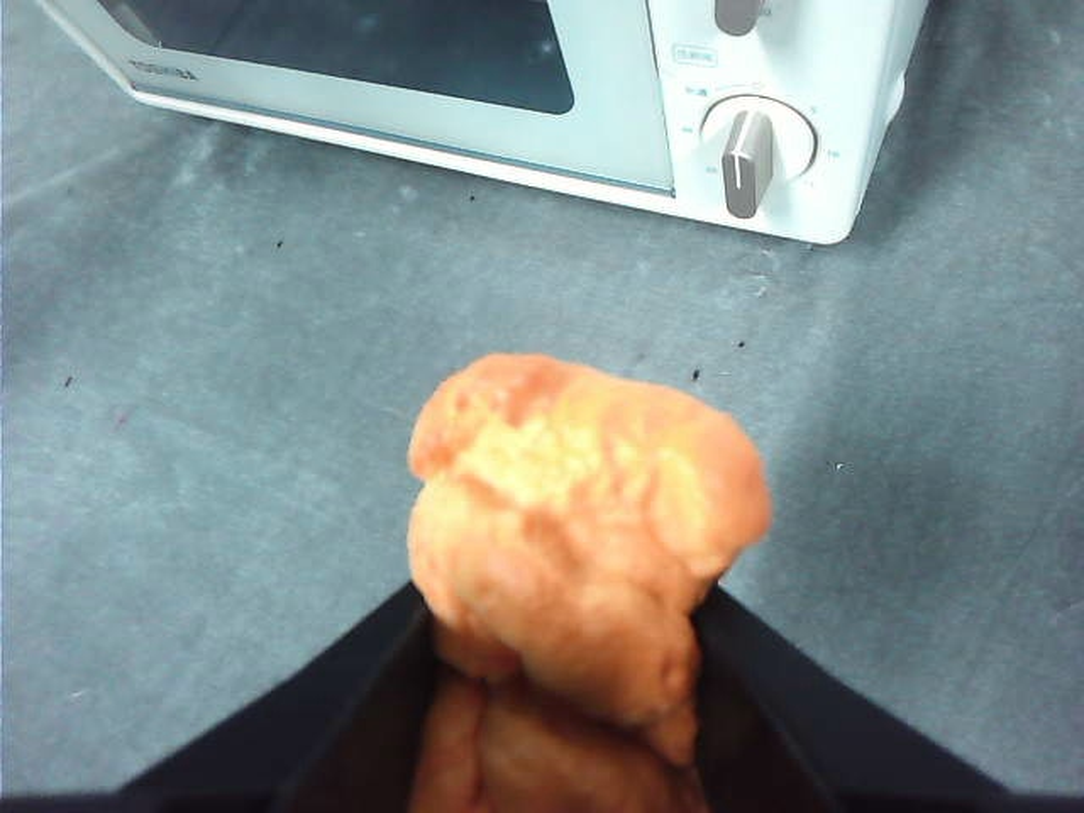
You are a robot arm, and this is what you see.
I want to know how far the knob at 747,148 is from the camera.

The camera is 22.4 cm from the knob at 747,148.

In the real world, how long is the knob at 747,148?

It comes to about 3.3 cm.

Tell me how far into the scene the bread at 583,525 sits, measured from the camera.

Approximately 10.3 cm.

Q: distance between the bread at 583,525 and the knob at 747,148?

Straight line: 16.1 cm.

